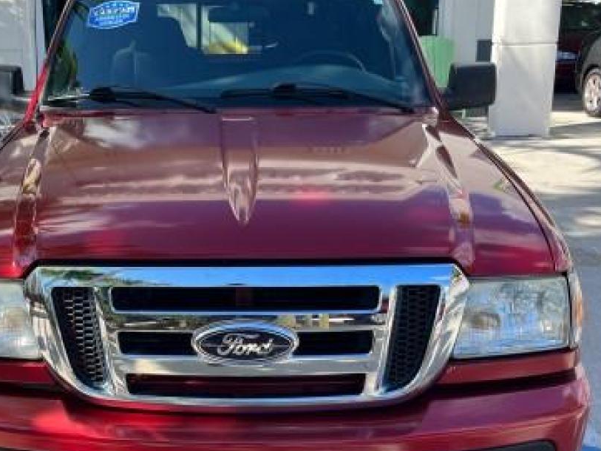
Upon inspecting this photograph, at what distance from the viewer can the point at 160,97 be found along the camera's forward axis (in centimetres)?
323

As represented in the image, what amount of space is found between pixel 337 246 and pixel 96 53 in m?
1.90

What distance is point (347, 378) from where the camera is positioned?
85.2 inches

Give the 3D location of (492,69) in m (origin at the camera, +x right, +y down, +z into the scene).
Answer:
(0.88, -0.72, 3.95)

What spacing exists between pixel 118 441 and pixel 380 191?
989mm

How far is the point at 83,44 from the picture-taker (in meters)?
3.58

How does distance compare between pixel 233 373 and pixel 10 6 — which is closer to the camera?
pixel 233 373

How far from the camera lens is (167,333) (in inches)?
82.0

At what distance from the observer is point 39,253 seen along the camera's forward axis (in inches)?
82.7

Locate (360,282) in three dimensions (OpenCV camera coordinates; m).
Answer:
(0.15, 0.14, 2.09)

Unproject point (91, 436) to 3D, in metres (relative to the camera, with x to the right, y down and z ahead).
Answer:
(-0.53, 0.54, 2.04)

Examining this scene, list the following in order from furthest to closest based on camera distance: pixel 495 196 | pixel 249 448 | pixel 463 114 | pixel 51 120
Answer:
1. pixel 463 114
2. pixel 51 120
3. pixel 495 196
4. pixel 249 448

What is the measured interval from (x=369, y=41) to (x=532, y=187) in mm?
4693

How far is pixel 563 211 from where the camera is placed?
23.6 feet

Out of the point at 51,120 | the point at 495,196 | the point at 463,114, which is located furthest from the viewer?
the point at 463,114

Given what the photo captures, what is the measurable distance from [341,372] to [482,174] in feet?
3.01

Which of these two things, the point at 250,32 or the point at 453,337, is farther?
the point at 250,32

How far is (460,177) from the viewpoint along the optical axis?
261 cm

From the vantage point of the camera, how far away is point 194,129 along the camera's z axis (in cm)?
288

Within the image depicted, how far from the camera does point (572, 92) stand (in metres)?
16.2

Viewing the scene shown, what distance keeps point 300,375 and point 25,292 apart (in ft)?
2.46

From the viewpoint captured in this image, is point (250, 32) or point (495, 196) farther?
point (250, 32)

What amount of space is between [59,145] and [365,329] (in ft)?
4.35
